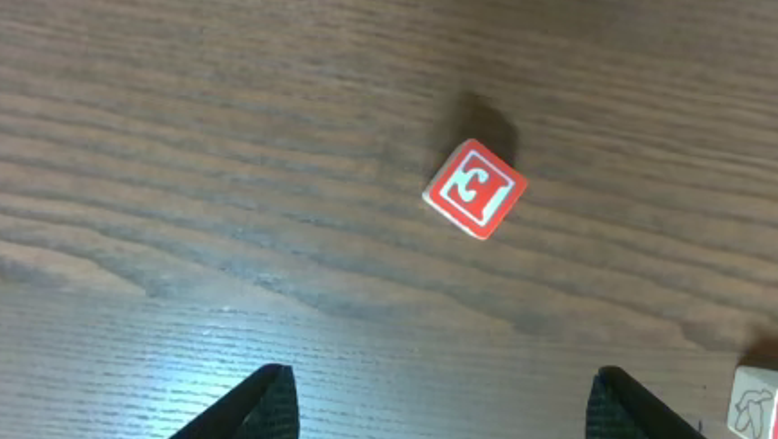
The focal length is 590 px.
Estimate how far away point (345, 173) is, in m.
0.255
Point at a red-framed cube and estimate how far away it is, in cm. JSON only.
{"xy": [475, 189], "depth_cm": 23.0}
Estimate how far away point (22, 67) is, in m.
0.242
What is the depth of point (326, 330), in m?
0.254
